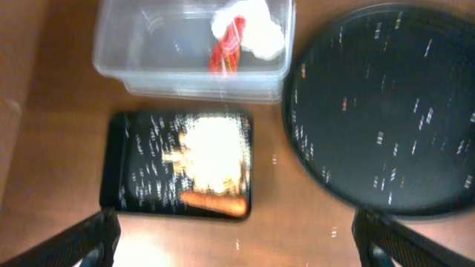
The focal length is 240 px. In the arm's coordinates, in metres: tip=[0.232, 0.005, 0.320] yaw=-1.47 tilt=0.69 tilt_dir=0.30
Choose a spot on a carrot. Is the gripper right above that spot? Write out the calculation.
Carrot: at (228, 205)
Spot straight below the gripper: (269, 196)
Gap right in the picture ≈ -0.066 m
Gap up in the picture ≈ -0.014 m
Picture right, in the arm's axes = (cos(yaw), sin(yaw)) = (cos(-1.47), sin(-1.47)) = (0.101, -0.995)
Picture up, in the arm's axes = (-sin(yaw), cos(yaw)) = (0.995, 0.101)
Move = gap right × picture right + gap up × picture up = -0.066 × (0.101, -0.995) + (-0.014) × (0.995, 0.101) = (-0.021, 0.064) m
New position = tip + move = (0.232, 0.005) + (-0.021, 0.064) = (0.211, 0.069) m
Distance to move = √((-0.021)² + 0.064²) = 0.067 m
Lined up (within 0.02 m)? 0.067 ≥ 0.02, so no
